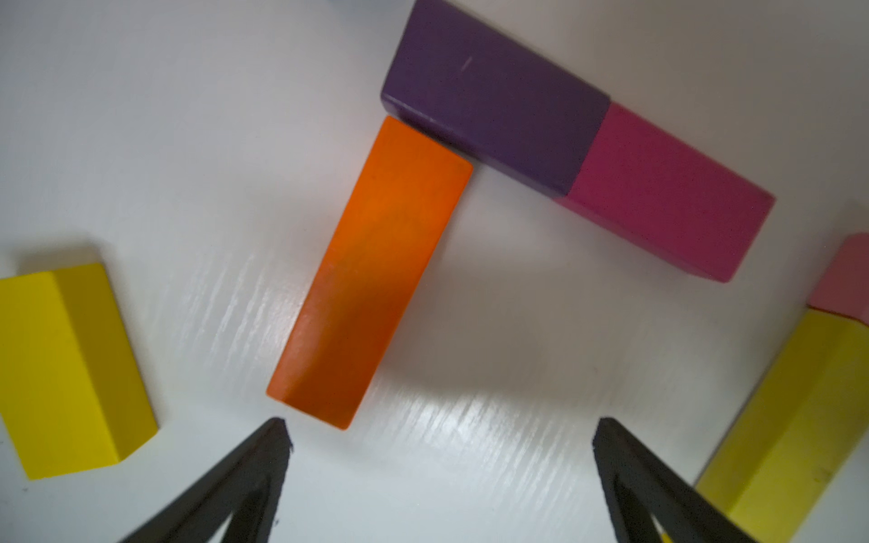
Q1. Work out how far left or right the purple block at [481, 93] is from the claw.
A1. right by 1.2 centimetres

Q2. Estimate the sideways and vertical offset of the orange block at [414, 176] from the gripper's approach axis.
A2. left by 0.7 centimetres, up by 7.1 centimetres

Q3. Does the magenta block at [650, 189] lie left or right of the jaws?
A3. right

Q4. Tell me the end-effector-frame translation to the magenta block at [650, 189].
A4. right by 6.5 centimetres, up by 6.7 centimetres, forward by 3.2 centimetres

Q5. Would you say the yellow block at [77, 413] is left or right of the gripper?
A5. left

